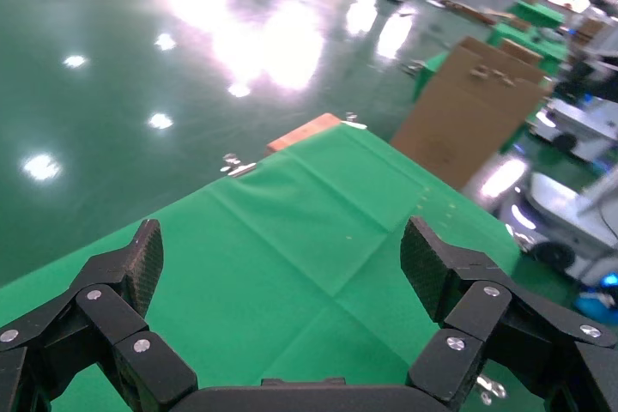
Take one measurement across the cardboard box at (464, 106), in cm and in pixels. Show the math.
True size ≈ 42.3 cm
Edge pixels: (430, 82), (509, 138)
Size in pixels = √((509 - 430)² + (138 - 82)²) = 97 px
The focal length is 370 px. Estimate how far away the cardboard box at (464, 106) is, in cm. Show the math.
Distance = focal length · true size / size in pixels = 370 · 42.3 / 97 = 161.4 cm
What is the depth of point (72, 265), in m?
0.57
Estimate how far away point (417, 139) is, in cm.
185.5
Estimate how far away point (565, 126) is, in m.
3.94
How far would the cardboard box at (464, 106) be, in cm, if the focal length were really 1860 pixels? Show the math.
Distance = focal length · true size / size in pixels = 1860 · 42.3 / 97 = 811.1 cm
